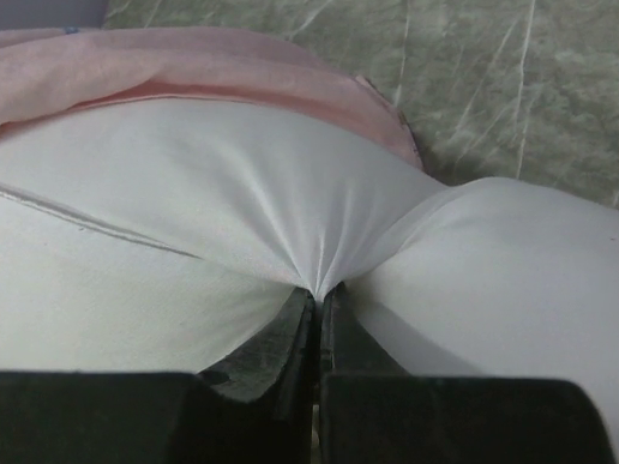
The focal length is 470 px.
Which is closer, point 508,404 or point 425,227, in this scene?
point 508,404

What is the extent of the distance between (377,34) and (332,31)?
0.05 m

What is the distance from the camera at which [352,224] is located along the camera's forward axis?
0.14m

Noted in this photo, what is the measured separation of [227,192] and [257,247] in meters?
0.03

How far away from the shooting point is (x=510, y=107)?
338mm

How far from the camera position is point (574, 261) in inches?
5.53

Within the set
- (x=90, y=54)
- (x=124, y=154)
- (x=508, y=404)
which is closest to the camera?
(x=508, y=404)

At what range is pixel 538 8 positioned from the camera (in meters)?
0.33

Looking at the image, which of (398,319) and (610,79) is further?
(610,79)

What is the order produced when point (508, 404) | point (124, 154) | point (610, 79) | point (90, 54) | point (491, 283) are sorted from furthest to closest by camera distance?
point (610, 79)
point (90, 54)
point (124, 154)
point (491, 283)
point (508, 404)

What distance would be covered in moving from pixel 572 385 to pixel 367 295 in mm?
107

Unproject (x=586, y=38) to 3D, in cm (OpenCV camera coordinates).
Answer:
(19.3, -13.5, 31.4)

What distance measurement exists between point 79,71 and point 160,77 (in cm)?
3.3

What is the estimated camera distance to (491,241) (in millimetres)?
144

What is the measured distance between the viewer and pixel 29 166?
0.653ft

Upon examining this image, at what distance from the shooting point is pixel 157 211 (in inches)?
6.59

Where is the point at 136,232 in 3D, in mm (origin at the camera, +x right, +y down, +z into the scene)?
(-60, 0, 168)

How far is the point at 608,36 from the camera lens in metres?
0.31

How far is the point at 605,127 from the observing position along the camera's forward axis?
30.2 centimetres

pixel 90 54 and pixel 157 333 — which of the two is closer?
pixel 157 333

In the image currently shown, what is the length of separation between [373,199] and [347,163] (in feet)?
0.06

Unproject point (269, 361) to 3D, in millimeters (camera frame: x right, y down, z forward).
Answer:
(-7, 23, 84)

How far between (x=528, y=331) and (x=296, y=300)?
72 mm
